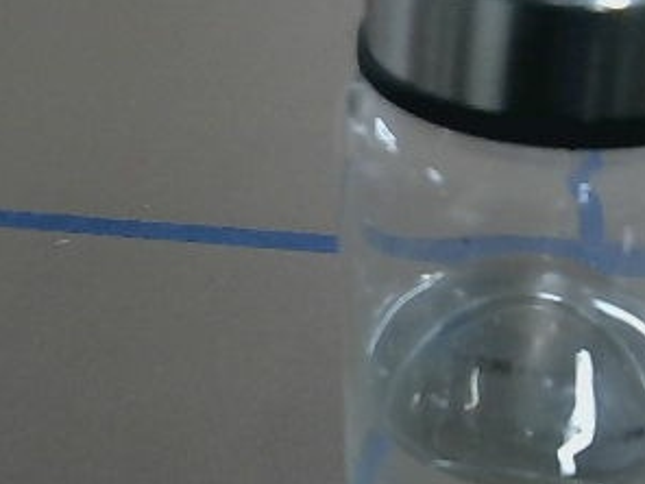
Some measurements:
Q1. Estimate how far from the lens the spot at pixel (386, 55) is. In centimetres, please.
A1. ~12.2 centimetres

Q2. From this vantage point, how far off is the spot at pixel (393, 97)? In centimetres, please.
A2. ~12.3 centimetres

Q3. Length of the straight line joining the spot at pixel (386, 55) and the spot at pixel (249, 175)? In centimetres, please.
A3. ~27.0 centimetres

Q4. Give the depth of the spot at pixel (578, 347) relative to the camera. In centimetres, please.
A4. ~12.9 centimetres

Q5. What's the camera's distance to the spot at pixel (77, 107)? In centimetres, please.
A5. ~43.6 centimetres

Q6. distance camera the spot at pixel (249, 175)
In centimetres, please.
A6. ~38.9 centimetres

Q7. How distant is the spot at pixel (393, 97) from the spot at pixel (218, 363)? In centimetres, please.
A7. ~19.4 centimetres

Q8. How far back from the lens is the spot at pixel (234, 269)? In centimetres, please.
A8. ~34.1 centimetres

